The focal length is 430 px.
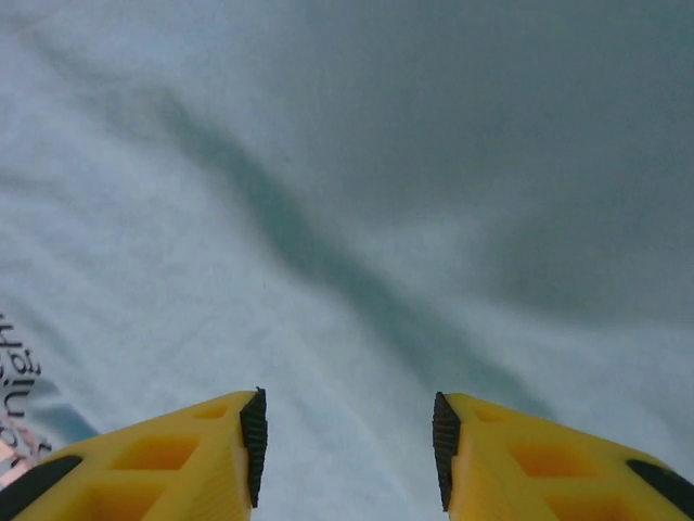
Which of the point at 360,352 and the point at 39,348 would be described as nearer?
the point at 360,352

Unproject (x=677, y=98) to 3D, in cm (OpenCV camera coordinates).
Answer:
(6.8, -3.3, 8.6)

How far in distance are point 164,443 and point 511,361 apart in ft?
0.288

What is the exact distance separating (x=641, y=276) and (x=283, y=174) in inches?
3.70

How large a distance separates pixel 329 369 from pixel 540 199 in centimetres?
8.0

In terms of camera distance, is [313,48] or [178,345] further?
[178,345]

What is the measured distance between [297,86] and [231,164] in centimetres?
3.1

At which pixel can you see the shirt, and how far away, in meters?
(380, 163), 0.111 meters

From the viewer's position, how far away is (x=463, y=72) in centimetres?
9.8

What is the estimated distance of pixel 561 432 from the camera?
0.071 meters

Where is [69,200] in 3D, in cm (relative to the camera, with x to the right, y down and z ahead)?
(-10.0, -2.2, 15.4)

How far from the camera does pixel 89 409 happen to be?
0.622ft

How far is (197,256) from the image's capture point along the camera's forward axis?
0.464 feet

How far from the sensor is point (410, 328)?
0.403 feet

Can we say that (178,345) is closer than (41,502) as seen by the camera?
No

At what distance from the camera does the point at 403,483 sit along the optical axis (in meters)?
0.141

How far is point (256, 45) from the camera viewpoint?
113 millimetres

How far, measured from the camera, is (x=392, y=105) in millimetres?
106
